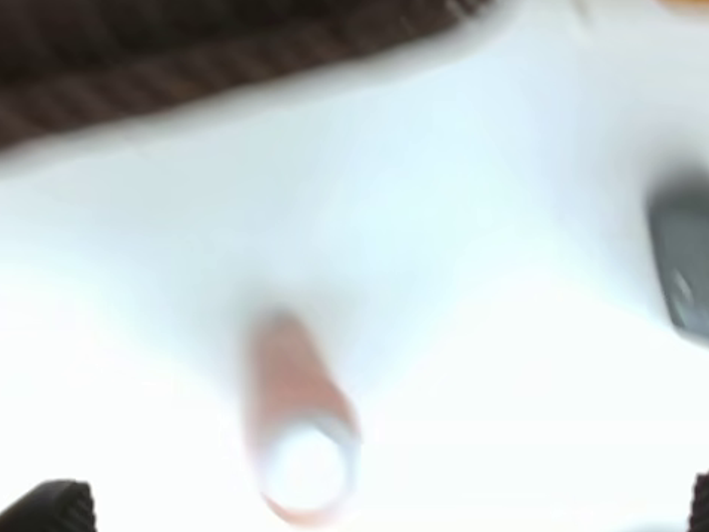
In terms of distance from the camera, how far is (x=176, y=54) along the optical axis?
30.7cm

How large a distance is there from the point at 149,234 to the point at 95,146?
35mm

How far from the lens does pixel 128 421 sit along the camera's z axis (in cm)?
32.7

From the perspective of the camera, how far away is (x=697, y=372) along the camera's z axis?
36.6cm

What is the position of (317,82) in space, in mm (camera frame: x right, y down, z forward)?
(-13, -66, 328)

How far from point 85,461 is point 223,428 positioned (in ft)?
0.163

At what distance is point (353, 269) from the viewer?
0.337 m

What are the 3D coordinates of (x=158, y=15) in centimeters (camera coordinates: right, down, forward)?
(-6.6, -8.4, 30.6)

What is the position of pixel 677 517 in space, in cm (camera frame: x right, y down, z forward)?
(13.3, 10.4, 37.0)

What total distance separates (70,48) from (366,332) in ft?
0.468

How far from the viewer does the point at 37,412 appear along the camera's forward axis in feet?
1.053

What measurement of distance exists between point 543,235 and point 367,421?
0.324ft

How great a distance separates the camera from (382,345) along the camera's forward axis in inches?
13.44

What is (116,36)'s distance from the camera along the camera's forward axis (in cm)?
30.5

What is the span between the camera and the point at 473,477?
0.353m

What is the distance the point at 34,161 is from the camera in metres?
0.313

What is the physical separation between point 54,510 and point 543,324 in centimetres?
26.8

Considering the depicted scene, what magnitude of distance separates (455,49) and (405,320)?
103mm
